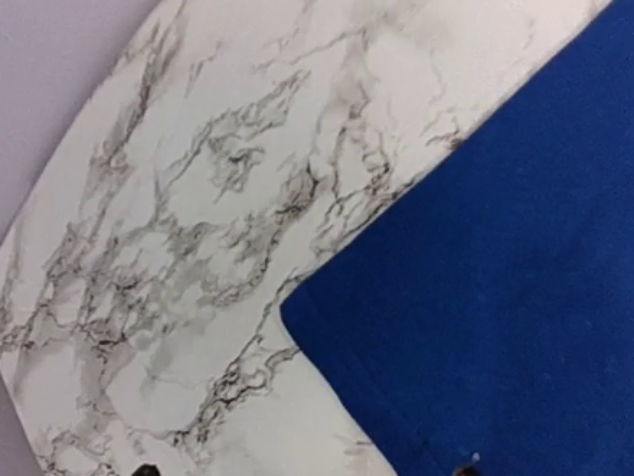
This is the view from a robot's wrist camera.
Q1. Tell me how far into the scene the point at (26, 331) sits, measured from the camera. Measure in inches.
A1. 12.5 in

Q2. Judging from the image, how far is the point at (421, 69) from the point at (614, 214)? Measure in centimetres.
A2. 9.4 cm

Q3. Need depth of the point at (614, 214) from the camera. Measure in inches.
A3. 5.9 in

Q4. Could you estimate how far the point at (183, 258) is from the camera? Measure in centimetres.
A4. 24.3 cm

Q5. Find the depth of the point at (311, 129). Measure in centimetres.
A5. 21.1 cm

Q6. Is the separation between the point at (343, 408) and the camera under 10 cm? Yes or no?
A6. no

